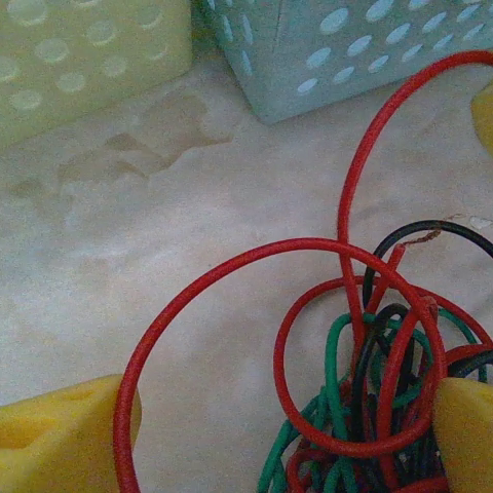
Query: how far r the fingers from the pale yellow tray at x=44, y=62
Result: Approx. 11.5 cm
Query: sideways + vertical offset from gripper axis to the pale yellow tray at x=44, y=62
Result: 7.0 cm left / 7.0 cm up
